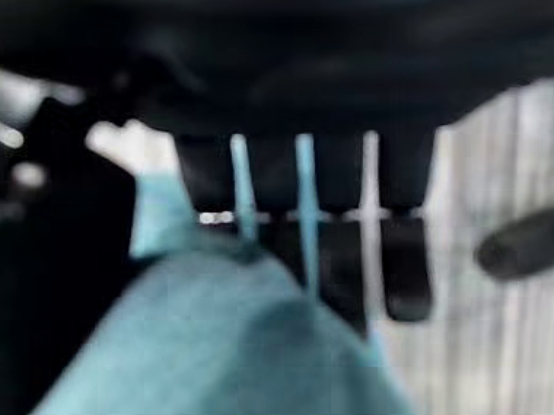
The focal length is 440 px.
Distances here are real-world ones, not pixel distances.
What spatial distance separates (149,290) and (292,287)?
0.03 metres

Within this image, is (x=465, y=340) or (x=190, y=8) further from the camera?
(x=465, y=340)

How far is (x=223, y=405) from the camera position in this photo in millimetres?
73

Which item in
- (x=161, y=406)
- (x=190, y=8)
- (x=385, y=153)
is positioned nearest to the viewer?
(x=190, y=8)

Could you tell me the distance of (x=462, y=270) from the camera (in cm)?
48.7

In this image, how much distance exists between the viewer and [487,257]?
1.551 ft

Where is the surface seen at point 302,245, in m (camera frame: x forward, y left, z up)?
(0.123, -0.007, -0.011)

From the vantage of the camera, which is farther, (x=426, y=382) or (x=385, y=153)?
(x=426, y=382)

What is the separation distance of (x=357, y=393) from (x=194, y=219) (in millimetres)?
67

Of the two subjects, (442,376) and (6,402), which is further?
(442,376)

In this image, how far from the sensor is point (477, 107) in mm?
68

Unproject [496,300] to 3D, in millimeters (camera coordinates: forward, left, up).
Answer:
(487, -257, -110)

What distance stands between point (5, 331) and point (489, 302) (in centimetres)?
51.5

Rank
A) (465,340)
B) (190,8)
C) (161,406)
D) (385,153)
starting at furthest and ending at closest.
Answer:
(465,340)
(385,153)
(161,406)
(190,8)

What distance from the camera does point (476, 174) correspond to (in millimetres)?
458

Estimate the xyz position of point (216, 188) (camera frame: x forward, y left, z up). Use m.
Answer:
(0.118, 0.016, 0.005)

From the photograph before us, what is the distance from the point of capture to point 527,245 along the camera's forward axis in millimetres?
452

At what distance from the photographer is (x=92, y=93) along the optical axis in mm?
70

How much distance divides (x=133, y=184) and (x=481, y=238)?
46.8 cm

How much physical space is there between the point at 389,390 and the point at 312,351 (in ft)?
0.06

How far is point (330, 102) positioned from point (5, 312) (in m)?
0.06

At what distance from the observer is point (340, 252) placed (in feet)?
0.40

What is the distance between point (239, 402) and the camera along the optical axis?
0.07 meters
